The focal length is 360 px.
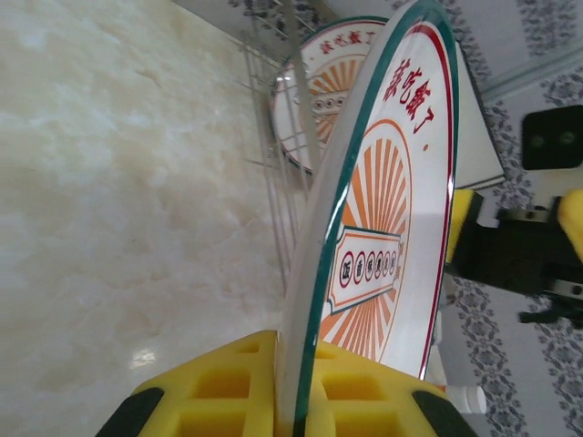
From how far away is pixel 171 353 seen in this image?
11.36 inches

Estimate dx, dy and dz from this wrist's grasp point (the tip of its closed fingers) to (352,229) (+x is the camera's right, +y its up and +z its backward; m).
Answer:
(0.024, 0.031, -0.039)

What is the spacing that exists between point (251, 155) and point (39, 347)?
0.950ft

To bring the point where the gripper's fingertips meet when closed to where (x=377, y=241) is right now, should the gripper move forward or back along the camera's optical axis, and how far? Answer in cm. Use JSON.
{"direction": "forward", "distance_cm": 6.4}

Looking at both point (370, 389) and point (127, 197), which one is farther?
point (127, 197)

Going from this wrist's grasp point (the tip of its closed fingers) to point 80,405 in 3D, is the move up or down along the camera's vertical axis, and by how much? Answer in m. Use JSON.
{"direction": "down", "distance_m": 0.086}

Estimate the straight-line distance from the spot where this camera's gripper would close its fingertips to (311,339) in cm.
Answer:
3.7

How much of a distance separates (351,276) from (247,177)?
0.296 meters

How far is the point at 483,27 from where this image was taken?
56.3 centimetres

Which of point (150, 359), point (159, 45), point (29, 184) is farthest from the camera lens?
point (159, 45)

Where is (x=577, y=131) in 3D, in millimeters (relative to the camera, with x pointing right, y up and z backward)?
(186, 58, -227)

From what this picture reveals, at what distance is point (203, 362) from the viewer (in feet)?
0.242

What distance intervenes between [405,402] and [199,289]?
0.937ft

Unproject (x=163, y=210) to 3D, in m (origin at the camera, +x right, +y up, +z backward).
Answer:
(-0.109, 0.010, -0.319)

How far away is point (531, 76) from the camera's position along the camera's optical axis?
69.7cm

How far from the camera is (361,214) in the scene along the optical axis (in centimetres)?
13.7

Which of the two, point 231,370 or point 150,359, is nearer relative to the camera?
point 231,370

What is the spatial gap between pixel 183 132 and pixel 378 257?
26.8 centimetres

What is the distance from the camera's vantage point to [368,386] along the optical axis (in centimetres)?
7.0

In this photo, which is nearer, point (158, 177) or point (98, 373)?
point (98, 373)

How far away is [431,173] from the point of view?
0.623 feet

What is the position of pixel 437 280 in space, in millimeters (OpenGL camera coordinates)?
(95, -37, -223)

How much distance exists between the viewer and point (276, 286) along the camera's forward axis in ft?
1.331

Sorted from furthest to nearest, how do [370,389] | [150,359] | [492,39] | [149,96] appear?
[492,39]
[149,96]
[150,359]
[370,389]

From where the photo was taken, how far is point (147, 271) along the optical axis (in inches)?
11.47

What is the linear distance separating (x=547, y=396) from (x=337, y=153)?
0.848 meters

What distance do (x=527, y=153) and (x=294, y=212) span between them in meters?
0.276
